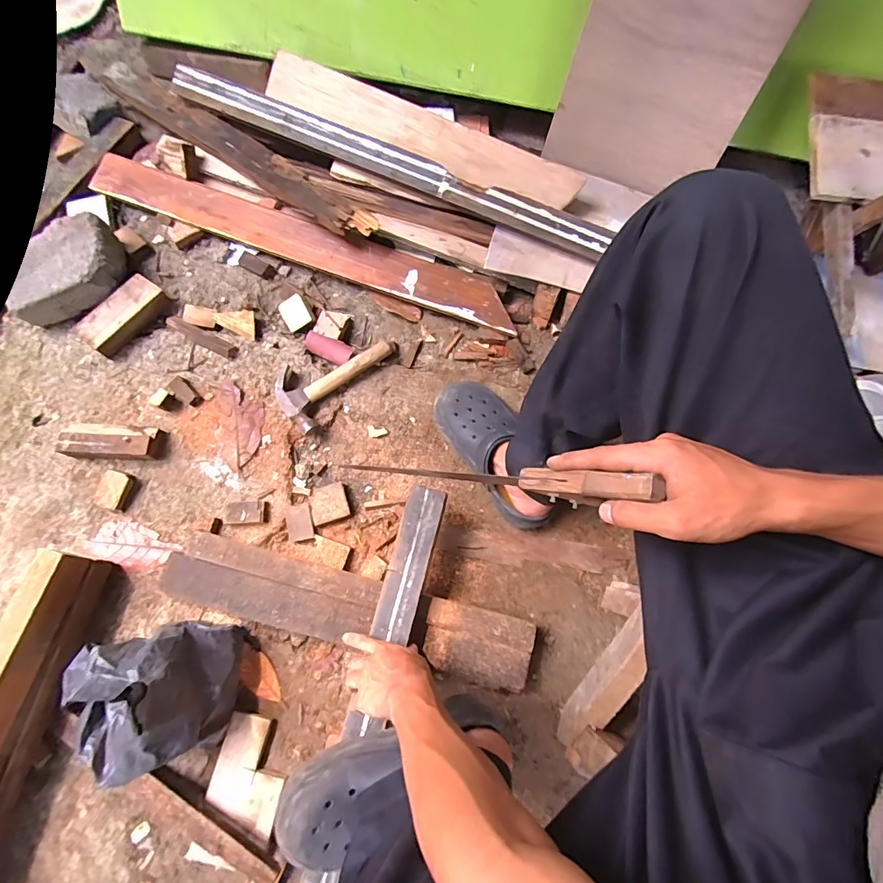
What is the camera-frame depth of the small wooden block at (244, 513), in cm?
73.3
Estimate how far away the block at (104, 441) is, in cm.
74.4
